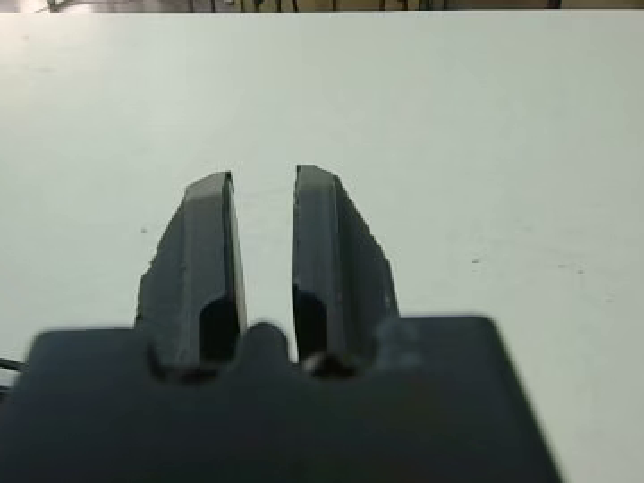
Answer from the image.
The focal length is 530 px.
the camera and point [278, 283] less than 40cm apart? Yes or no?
Yes.

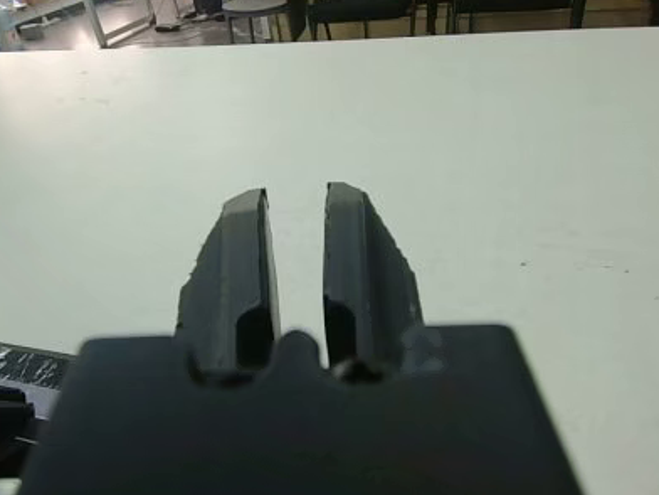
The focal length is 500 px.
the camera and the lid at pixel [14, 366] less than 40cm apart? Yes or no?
Yes.

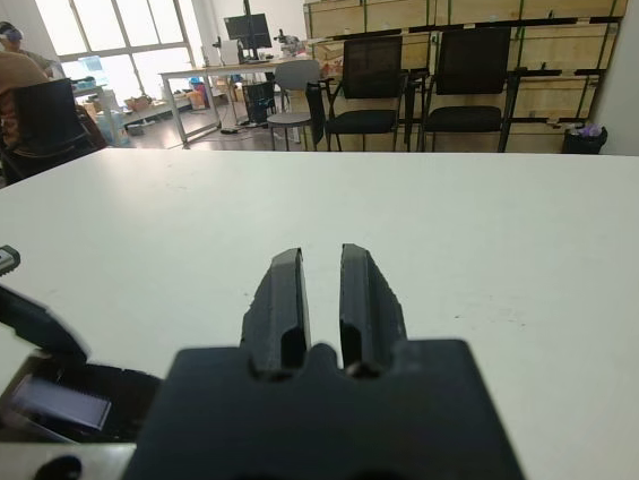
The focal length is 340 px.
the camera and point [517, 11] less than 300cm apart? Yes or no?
Yes.

